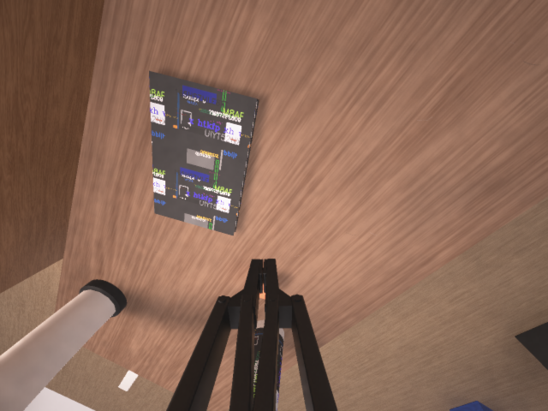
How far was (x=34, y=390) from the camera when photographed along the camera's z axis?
25.8 centimetres

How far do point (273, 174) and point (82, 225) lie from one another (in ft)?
1.177

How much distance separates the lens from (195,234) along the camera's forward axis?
307mm

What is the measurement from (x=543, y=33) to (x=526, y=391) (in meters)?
2.456

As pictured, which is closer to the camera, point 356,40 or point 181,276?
point 356,40

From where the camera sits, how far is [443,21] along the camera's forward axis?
0.171m

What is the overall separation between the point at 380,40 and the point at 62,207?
787mm

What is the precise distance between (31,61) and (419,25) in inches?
21.66

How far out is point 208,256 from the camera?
32.2 cm

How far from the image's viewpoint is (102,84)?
0.773ft

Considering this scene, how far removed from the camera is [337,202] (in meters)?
0.252

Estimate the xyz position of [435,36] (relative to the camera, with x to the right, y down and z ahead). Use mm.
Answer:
(150, -157, 176)

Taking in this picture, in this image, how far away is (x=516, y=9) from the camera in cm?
16.2

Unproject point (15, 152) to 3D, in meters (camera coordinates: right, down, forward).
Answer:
(-0.493, -0.101, 0.361)

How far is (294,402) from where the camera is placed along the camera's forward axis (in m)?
1.864

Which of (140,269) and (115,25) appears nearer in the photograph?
(115,25)

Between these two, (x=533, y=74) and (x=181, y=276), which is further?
(x=181, y=276)
